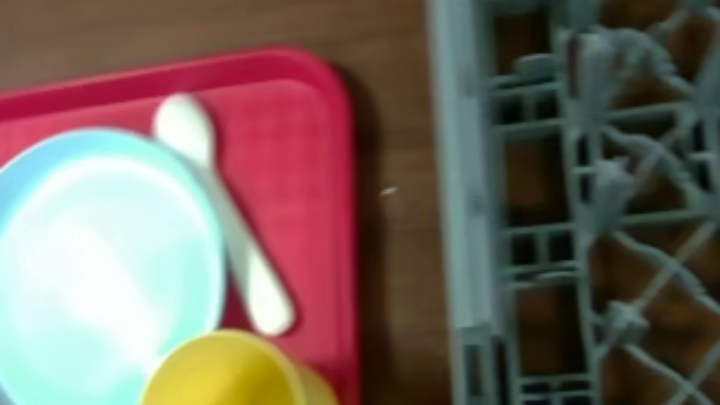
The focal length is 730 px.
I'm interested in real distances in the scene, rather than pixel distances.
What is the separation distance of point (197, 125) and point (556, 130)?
0.197 meters

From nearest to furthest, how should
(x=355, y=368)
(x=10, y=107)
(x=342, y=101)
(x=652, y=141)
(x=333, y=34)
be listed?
(x=652, y=141) → (x=355, y=368) → (x=342, y=101) → (x=333, y=34) → (x=10, y=107)

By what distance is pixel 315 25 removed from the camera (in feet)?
1.392

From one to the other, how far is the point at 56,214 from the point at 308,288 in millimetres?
166

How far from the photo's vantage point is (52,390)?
0.404m

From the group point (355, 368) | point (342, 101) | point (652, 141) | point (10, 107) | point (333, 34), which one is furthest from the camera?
point (10, 107)

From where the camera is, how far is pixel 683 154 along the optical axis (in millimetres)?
336

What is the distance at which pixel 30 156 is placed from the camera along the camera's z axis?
43.2 centimetres

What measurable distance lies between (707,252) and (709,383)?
6.0 centimetres

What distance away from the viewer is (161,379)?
30.6cm

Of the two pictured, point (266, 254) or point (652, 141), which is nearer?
point (652, 141)

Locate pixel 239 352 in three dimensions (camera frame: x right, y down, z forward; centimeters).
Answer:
(-5.4, 6.8, 32.4)

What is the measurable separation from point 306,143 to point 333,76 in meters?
0.039

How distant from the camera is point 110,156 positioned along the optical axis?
42.8 cm

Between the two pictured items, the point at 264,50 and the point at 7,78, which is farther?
the point at 7,78

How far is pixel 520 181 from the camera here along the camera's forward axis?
0.365 metres

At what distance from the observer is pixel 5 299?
0.428 meters

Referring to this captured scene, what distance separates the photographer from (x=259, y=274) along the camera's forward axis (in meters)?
0.383

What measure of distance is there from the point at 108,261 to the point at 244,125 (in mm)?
110

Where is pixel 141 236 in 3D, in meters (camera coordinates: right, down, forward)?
(-0.124, 0.020, 0.413)

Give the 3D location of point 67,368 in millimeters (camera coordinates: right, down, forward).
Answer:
(-165, 94, 405)

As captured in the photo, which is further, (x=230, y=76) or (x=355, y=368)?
(x=230, y=76)

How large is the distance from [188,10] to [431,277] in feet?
0.738
